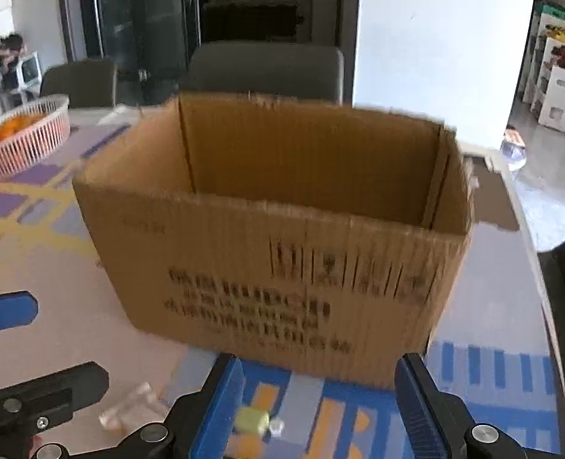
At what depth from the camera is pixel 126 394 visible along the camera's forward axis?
249mm

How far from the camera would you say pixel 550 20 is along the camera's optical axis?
2.508 meters

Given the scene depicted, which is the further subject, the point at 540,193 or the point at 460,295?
the point at 540,193

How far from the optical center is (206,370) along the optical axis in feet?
0.875

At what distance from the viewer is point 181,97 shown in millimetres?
306

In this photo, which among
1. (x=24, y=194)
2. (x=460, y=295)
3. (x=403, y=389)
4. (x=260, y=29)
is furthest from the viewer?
(x=260, y=29)

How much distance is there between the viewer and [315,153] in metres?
0.301

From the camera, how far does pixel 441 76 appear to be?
1.165 m

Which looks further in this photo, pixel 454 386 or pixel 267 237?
pixel 454 386

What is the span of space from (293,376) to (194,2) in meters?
1.629

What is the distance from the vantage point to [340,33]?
4.038 feet

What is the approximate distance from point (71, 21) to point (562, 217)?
2.857 meters

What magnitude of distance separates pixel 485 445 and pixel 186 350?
0.838 ft

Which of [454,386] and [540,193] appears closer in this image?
[454,386]

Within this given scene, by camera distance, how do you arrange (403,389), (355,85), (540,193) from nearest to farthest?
(403,389) < (355,85) < (540,193)

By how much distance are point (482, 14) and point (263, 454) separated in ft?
4.404

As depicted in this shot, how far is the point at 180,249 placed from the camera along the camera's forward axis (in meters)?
0.205

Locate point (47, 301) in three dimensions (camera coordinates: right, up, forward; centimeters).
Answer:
(-24.5, -6.7, 32.5)

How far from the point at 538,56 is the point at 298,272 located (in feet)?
12.900

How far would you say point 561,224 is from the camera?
5.148 feet

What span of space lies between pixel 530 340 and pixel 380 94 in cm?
119.3

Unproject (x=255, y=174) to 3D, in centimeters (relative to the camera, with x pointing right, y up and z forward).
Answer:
(-2.4, 4.9, 33.1)

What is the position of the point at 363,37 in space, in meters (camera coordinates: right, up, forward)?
(0.268, 0.687, 1.181)
